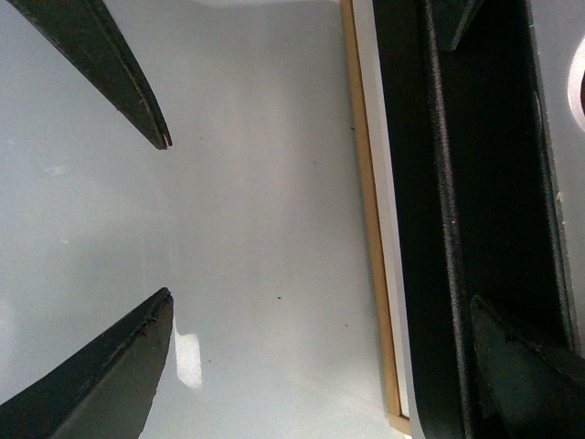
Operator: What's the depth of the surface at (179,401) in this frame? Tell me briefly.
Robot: 19.6 cm, roughly.
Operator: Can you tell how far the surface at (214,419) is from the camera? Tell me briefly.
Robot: The camera is 20.6 cm from the surface at (214,419).
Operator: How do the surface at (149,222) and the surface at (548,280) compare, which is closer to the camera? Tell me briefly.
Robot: Should be the surface at (548,280).
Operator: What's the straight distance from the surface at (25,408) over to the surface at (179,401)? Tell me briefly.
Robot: Around 15.2 cm, point to point.
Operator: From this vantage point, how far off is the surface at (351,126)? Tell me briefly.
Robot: Around 28.3 cm.
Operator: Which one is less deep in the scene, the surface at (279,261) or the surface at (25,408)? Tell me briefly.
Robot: The surface at (25,408) is nearer the lens.
